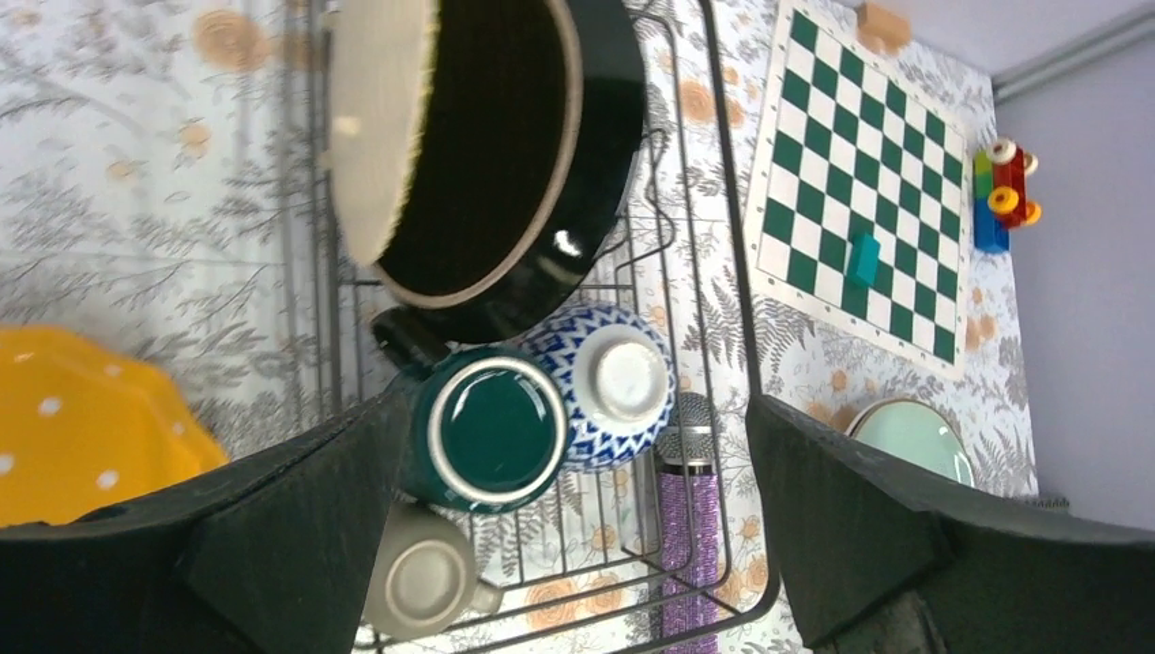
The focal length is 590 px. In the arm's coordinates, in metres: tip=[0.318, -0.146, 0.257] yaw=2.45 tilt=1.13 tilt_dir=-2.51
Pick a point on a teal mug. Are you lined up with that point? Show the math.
Teal mug: pixel (474, 395)
Spot straight below the gripper: (435, 424)
Error right in the image: about 0.019 m
Error up in the image: about 0.015 m
Image right, in the arm's axes = (cos(yaw), sin(yaw)) = (cos(2.45), sin(2.45)) = (-0.770, 0.638)
Image up, in the arm's axes = (-sin(yaw), cos(yaw)) = (-0.638, -0.770)
Move = error right * image right + error up * image up = 0.019 * (-0.770, 0.638) + 0.015 * (-0.638, -0.770) = (-0.024, 0.001) m
New position = tip + move = (0.318, -0.146) + (-0.024, 0.001) = (0.294, -0.145) m
Distance to move = sqrt((-0.024)^2 + 0.001^2) = 0.024 m
Lined up (within 0.02 m)? 0.024 >= 0.02, so no
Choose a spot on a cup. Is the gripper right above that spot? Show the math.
Cup: pixel (426, 586)
Spot straight below the gripper: (435, 424)
Error right in the image: about 0.008 m
Error up in the image: about -0.077 m
Image right, in the arm's axes = (cos(yaw), sin(yaw)) = (cos(2.45), sin(2.45)) = (-0.770, 0.638)
Image up, in the arm's axes = (-sin(yaw), cos(yaw)) = (-0.638, -0.770)
Move = error right * image right + error up * image up = 0.008 * (-0.770, 0.638) + (-0.077) * (-0.638, -0.770) = (0.043, 0.064) m
New position = tip + move = (0.318, -0.146) + (0.043, 0.064) = (0.361, -0.082) m
Distance to move = sqrt(0.043^2 + 0.064^2) = 0.077 m
Lined up (within 0.02 m)? 0.077 >= 0.02, so no
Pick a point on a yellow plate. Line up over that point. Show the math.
Yellow plate: pixel (106, 442)
Spot straight below the gripper: (435, 424)
Error right in the image: about -0.139 m
Error up in the image: about -0.009 m
Image right, in the arm's axes = (cos(yaw), sin(yaw)) = (cos(2.45), sin(2.45)) = (-0.770, 0.638)
Image up, in the arm's axes = (-sin(yaw), cos(yaw)) = (-0.638, -0.770)
Move = error right * image right + error up * image up = -0.139 * (-0.770, 0.638) + (-0.009) * (-0.638, -0.770) = (0.113, -0.082) m
New position = tip + move = (0.318, -0.146) + (0.113, -0.082) = (0.431, -0.228) m
Distance to move = sqrt(0.113^2 + (-0.082)^2) = 0.140 m
Lined up before moving (within 0.02 m)? 0.140 >= 0.02, so no
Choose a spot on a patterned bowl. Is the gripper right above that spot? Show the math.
Patterned bowl: pixel (595, 346)
Spot straight below the gripper: (435, 424)
Error right in the image: about 0.105 m
Error up in the image: about 0.051 m
Image right, in the arm's axes = (cos(yaw), sin(yaw)) = (cos(2.45), sin(2.45)) = (-0.770, 0.638)
Image up, in the arm's axes = (-sin(yaw), cos(yaw)) = (-0.638, -0.770)
Move = error right * image right + error up * image up = 0.105 * (-0.770, 0.638) + 0.051 * (-0.638, -0.770) = (-0.113, 0.028) m
New position = tip + move = (0.318, -0.146) + (-0.113, 0.028) = (0.205, -0.118) m
Distance to move = sqrt((-0.113)^2 + 0.028^2) = 0.116 m
Lined up (within 0.02 m)? 0.116 >= 0.02, so no
